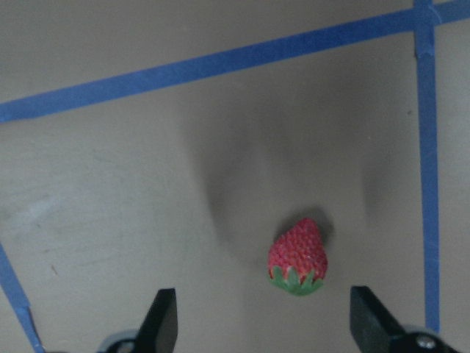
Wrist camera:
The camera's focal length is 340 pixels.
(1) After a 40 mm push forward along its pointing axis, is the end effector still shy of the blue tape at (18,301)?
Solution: Nope.
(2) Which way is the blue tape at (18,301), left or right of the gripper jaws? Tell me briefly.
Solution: The blue tape at (18,301) lies to the gripper's left.
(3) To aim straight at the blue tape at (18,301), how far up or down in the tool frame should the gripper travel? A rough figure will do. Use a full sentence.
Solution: The gripper-frame vertical offset from the gripper line to the blue tape at (18,301) comes out to 14 mm down.
